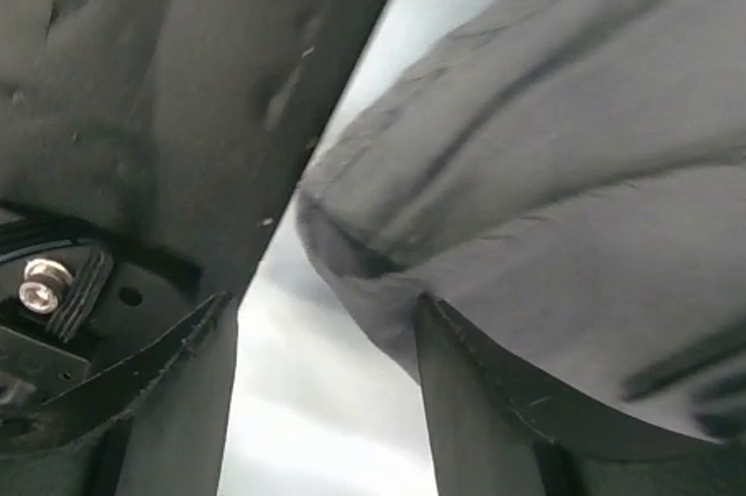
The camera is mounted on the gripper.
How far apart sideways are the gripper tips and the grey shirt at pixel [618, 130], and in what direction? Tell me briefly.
About 65 mm to the right.
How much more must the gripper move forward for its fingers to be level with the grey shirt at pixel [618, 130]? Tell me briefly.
Something like 20 mm.
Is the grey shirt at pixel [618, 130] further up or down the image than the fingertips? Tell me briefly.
In the image, the grey shirt at pixel [618, 130] appears further up.
